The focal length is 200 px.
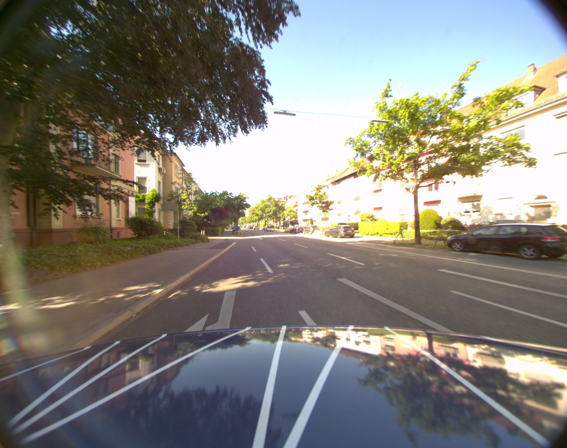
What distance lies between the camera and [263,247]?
14.6m

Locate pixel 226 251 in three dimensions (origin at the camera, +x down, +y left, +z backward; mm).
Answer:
(1676, 3792, -12989)

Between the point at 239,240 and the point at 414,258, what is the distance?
17331mm

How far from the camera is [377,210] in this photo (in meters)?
33.9

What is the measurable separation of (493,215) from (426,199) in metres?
6.57

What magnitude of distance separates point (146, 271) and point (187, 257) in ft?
10.3

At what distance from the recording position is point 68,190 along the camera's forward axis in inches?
208

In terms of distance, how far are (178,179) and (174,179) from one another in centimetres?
206

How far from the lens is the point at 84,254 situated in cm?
782

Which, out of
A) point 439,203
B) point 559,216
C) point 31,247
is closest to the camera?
point 31,247

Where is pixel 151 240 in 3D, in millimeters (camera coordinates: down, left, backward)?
(979, 8901, -13299)

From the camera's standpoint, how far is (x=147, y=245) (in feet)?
37.5

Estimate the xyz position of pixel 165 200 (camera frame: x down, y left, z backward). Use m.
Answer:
(-3.64, 16.79, -28.15)

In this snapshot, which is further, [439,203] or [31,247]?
[439,203]

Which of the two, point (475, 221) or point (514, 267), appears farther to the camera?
point (475, 221)

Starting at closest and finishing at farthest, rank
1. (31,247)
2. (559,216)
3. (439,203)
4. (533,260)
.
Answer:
(533,260) < (31,247) < (559,216) < (439,203)

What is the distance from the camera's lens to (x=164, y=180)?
28.6 m

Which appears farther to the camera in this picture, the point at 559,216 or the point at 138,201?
the point at 138,201

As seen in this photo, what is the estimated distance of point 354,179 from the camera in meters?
39.6

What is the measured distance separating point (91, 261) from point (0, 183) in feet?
10.6

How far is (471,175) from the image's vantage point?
1332cm

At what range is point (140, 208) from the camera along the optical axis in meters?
24.6

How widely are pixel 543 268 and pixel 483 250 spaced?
7.53ft
